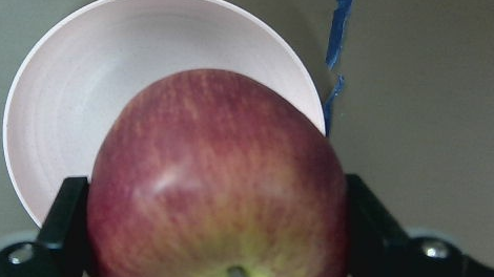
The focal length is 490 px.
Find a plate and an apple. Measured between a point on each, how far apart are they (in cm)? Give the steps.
Plate: at (131, 38), depth ≈ 29.8 cm
Apple: at (219, 229), depth ≈ 10.8 cm
Offset in the image plane ≈ 6.8 cm
Depth offset = 29.8 - 10.8 = 19.0 cm
Distance = √(offset in the image plane² + depth offset²) = √(6.8² + 19.0²) = 20.2 cm
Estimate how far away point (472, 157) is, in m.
0.325
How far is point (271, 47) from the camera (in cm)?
28.3
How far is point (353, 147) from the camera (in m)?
0.326
